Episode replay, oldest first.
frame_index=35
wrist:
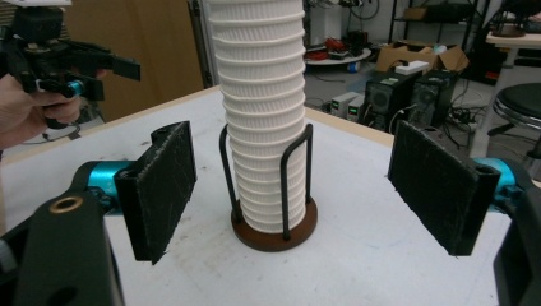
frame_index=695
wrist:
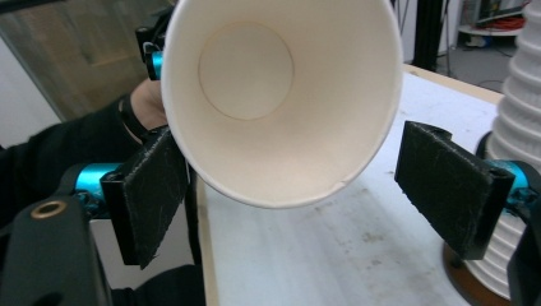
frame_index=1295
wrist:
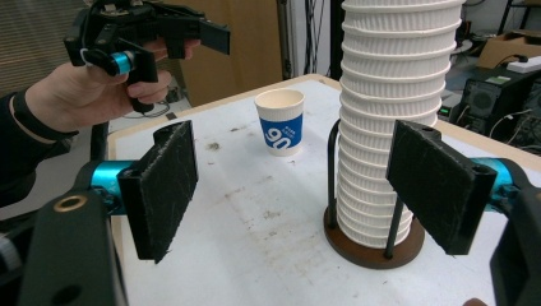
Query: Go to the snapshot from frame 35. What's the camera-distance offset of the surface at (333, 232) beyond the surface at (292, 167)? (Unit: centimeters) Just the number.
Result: 5
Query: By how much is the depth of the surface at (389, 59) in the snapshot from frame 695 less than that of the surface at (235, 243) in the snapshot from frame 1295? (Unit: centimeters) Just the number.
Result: 22
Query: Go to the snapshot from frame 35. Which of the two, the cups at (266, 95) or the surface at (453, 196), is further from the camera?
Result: cups at (266, 95)
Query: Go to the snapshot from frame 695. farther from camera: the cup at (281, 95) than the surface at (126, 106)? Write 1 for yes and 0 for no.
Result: 0
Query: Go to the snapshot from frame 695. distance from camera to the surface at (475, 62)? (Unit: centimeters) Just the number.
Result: 214
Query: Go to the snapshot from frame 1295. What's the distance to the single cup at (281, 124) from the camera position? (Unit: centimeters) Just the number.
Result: 42
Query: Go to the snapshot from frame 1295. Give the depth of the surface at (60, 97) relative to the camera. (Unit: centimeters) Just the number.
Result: 28
